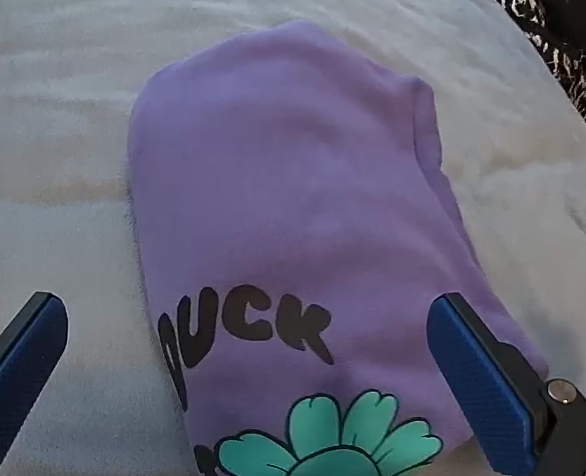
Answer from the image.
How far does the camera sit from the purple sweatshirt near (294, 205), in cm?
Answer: 20.9cm
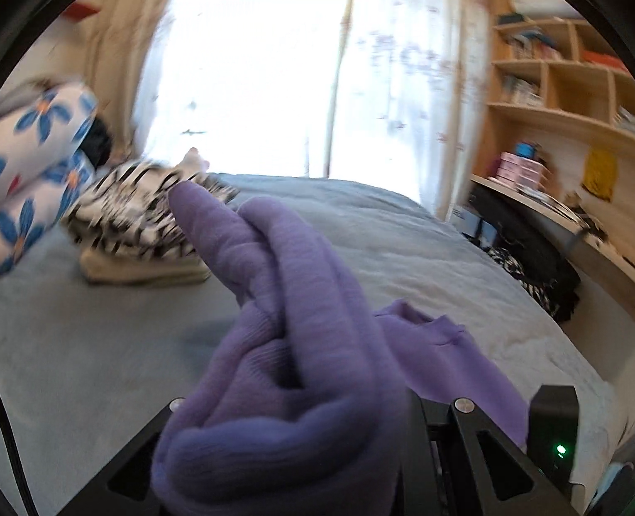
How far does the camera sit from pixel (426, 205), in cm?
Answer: 133.1cm
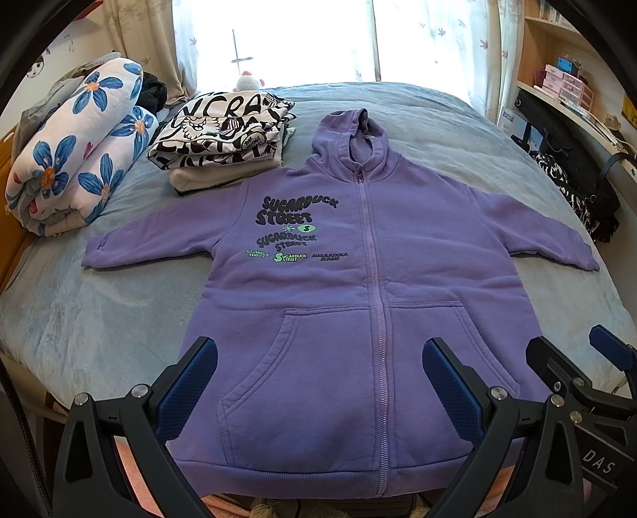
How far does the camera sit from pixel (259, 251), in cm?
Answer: 35.7cm
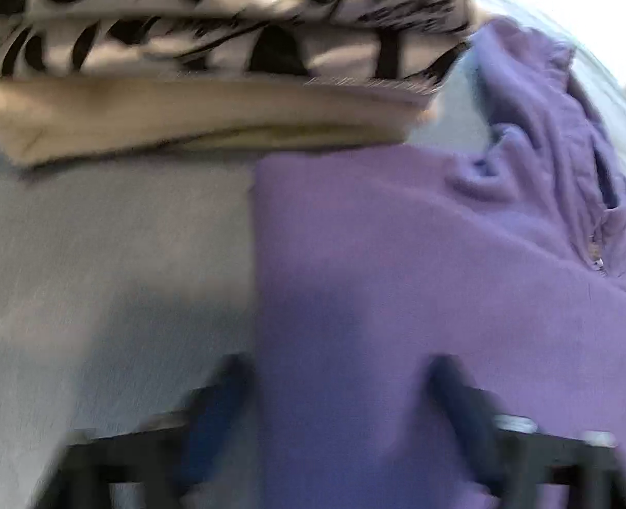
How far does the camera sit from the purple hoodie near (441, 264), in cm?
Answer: 13.5cm
